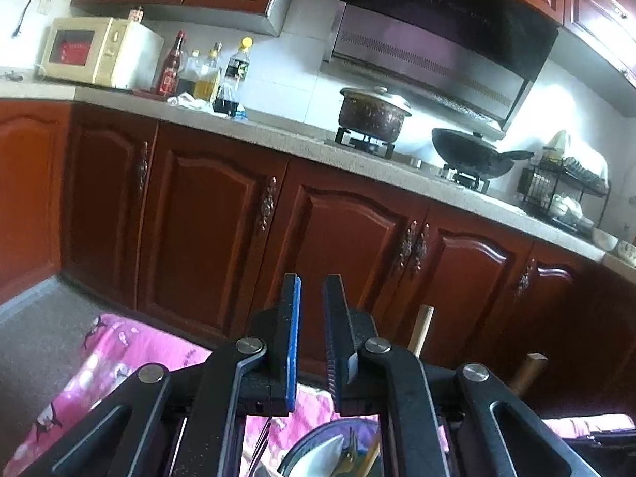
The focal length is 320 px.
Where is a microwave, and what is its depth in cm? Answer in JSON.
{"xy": [110, 52], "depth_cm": 96.3}
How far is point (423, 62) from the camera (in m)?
1.158
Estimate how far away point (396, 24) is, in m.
1.082
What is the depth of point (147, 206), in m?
0.893
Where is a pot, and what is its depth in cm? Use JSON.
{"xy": [378, 113], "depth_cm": 95.1}
